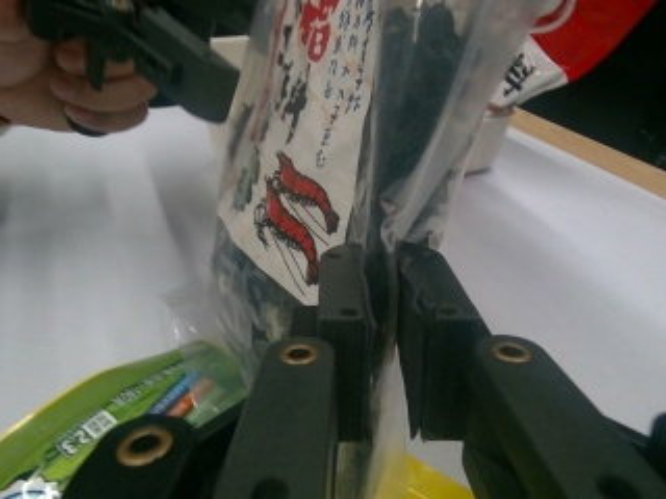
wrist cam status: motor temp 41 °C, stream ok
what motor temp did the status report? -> The reported motor temp is 41 °C.
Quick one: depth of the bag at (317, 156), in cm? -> 12.7
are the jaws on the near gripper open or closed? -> Nearly closed, on the clear packaging
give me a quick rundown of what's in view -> A black gripper is in the foreground at a clear plastic package with dark contents and a white label showing red shrimp and Japanese-style writing. A green package lies at the lower left on a white surface, and there is red and white packaging at the upper right. At the upper left, a hand is next to another black gripper-like device.
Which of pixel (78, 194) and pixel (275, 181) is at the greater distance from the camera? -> pixel (78, 194)
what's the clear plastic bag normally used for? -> Holding and protecting its contents
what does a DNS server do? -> It translates domain names into IP addresses so computers can find each other on a network.
